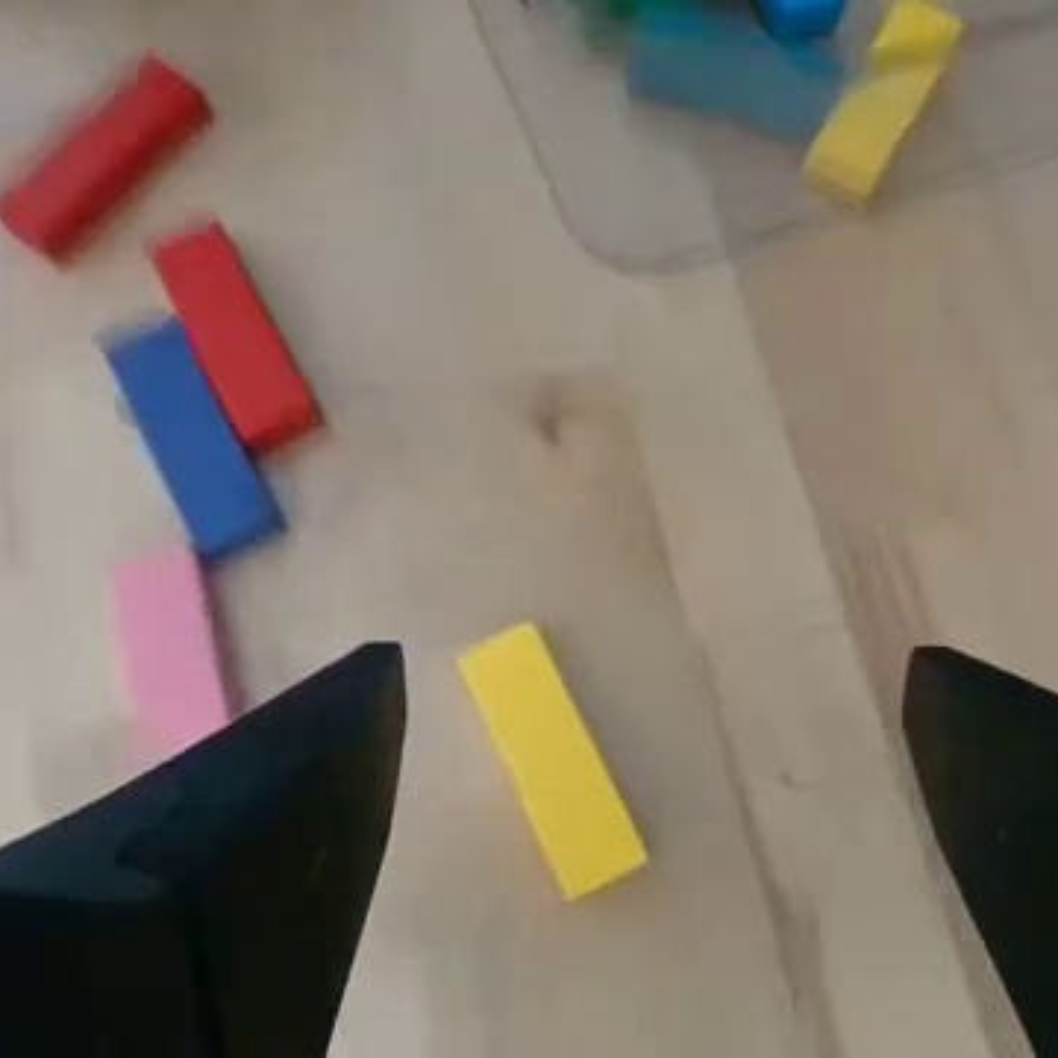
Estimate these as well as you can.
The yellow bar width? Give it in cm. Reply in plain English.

About 2.5 cm, judging by the image.

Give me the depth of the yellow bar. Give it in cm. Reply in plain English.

It's 25.8 cm away.

